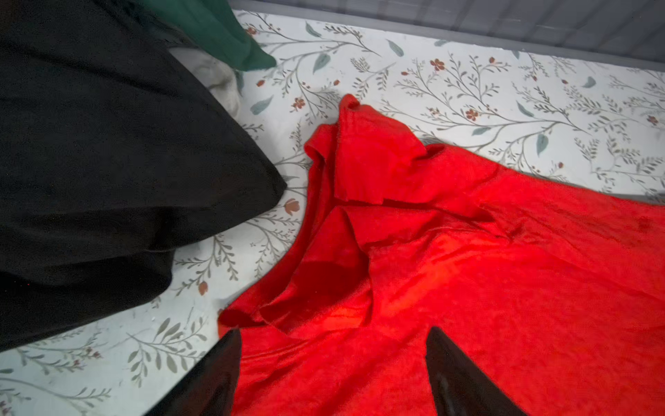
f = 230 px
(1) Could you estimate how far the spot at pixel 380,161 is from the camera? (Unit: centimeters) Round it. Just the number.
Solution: 21
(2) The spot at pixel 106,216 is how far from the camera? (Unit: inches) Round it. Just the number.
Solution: 5
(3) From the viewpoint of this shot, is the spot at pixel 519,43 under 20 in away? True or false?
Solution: true
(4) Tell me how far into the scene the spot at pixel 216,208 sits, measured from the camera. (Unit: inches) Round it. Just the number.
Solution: 7
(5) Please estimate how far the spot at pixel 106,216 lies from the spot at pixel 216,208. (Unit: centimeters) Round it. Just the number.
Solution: 7
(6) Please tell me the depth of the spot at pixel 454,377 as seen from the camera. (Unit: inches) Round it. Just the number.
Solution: 3
